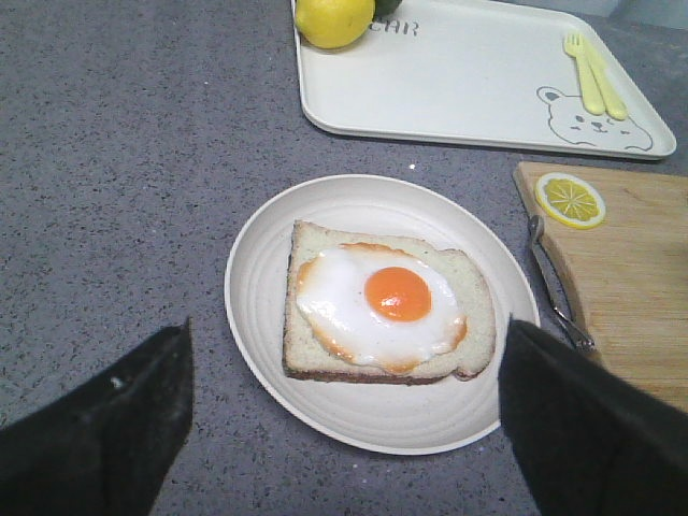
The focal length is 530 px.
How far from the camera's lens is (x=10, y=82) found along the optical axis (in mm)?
410

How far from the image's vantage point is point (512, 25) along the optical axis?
63.3cm

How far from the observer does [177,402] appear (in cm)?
9.5

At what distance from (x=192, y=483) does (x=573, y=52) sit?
585 millimetres

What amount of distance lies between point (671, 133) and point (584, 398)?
549mm

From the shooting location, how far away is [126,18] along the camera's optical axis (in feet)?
1.614

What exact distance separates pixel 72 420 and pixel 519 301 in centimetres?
31.6

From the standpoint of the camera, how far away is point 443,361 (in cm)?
30.9

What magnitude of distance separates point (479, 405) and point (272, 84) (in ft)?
1.051

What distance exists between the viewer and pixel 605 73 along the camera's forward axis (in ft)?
1.964

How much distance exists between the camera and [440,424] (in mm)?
296

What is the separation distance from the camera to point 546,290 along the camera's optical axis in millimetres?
378

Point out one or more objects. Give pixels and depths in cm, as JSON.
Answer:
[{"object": "bear drawing", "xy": [593, 119], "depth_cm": 53.8}, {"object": "open sandwich", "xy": [387, 306], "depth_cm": 31.6}, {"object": "round white plate", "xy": [259, 291], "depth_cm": 32.8}]

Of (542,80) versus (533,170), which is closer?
(533,170)

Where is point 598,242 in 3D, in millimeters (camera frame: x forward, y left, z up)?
(408, -195, -6)

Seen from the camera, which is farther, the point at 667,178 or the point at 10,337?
the point at 667,178

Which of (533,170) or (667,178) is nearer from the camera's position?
(533,170)

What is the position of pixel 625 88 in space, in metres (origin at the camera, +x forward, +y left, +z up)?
(0.584, -0.308, 0.160)
